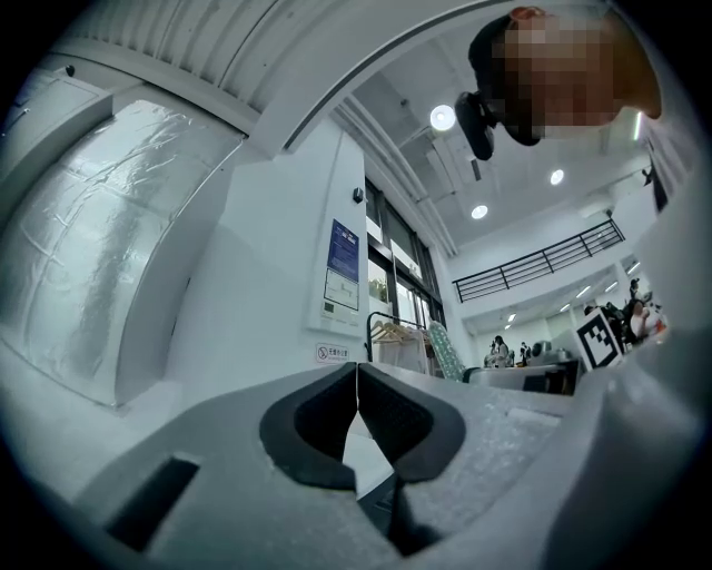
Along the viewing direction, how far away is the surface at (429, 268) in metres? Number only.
4.71
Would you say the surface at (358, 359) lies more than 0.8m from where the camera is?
yes
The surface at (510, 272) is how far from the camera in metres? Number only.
4.38
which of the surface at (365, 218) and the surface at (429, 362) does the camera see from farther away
surface at (365, 218)
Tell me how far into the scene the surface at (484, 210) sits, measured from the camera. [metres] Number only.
4.45
